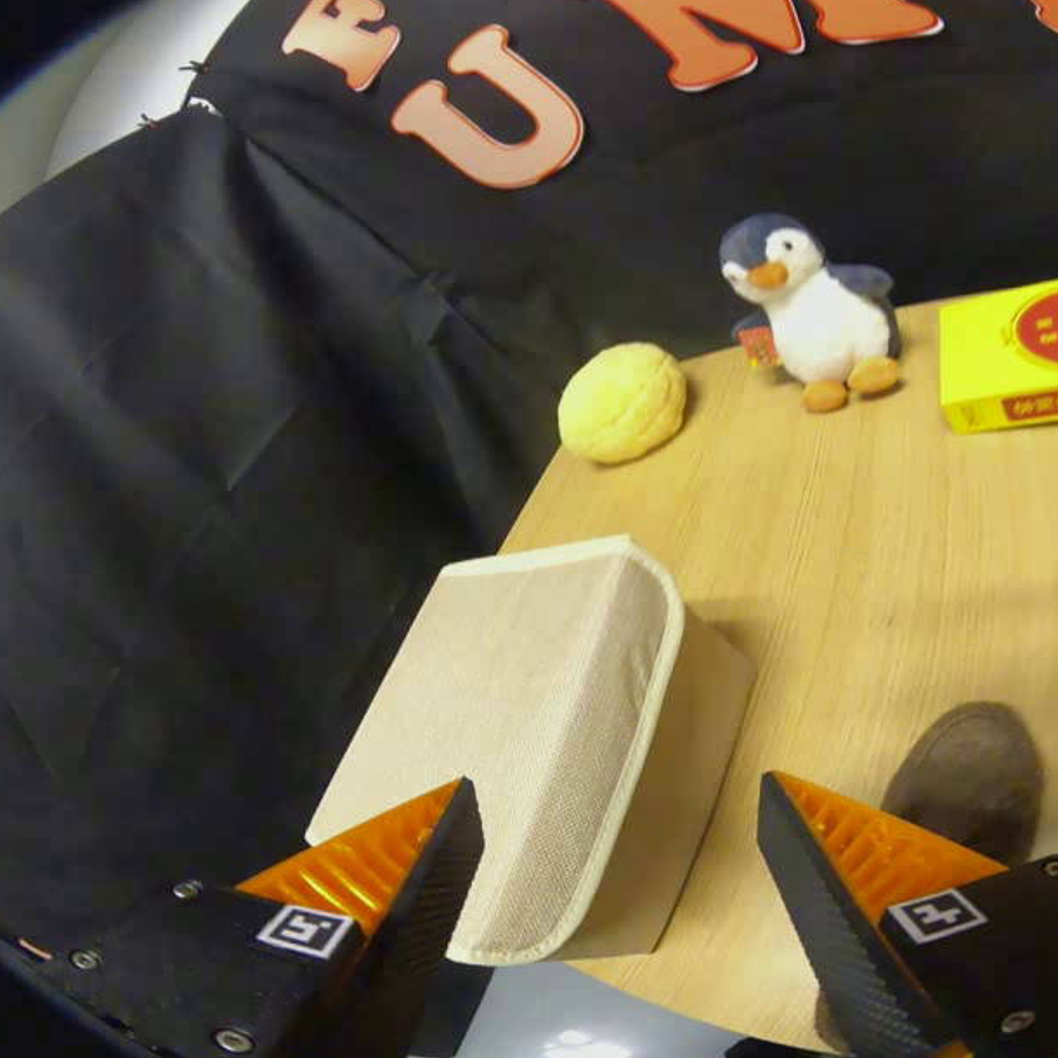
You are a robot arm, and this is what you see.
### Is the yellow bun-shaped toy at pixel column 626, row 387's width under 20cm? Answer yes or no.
Yes.

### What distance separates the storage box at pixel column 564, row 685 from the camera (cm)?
26.1cm.

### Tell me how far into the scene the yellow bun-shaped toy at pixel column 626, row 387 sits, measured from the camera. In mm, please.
624mm.

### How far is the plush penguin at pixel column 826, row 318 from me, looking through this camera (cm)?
48.0cm.

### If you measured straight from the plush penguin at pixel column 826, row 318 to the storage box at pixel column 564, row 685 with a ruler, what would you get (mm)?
462mm.

